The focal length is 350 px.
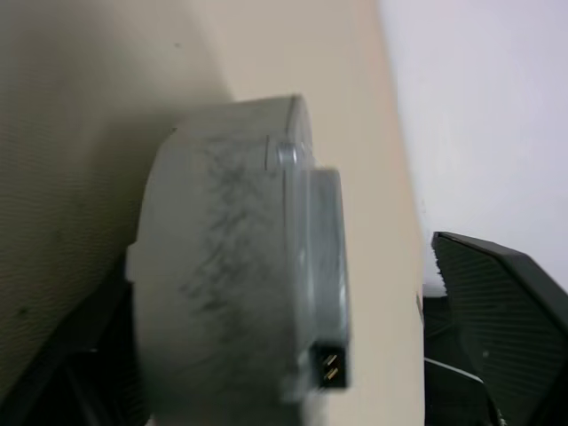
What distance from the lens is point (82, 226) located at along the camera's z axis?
74mm

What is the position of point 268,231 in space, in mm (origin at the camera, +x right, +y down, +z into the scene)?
(-3, 3, 61)

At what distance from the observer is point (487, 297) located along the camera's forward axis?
75 millimetres

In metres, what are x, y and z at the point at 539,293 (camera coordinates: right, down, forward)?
(0.047, 0.015, 0.063)

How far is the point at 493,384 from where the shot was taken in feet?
0.241

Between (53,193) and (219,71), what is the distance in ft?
0.241

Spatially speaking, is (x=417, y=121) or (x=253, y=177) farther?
(x=417, y=121)

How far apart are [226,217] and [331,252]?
21mm

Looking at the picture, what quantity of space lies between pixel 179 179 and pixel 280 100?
0.031 metres

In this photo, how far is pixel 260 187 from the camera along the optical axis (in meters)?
0.062

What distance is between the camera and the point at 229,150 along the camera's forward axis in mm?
66

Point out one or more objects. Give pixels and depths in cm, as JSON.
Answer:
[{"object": "lid", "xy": [231, 266], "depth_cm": 6.0}]

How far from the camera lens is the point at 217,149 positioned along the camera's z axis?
66mm

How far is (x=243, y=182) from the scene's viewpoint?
0.062 m

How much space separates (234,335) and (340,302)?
0.81 inches

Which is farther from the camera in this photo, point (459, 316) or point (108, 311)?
point (459, 316)

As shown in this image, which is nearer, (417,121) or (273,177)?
(273,177)

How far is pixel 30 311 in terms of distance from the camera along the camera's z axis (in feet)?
0.218
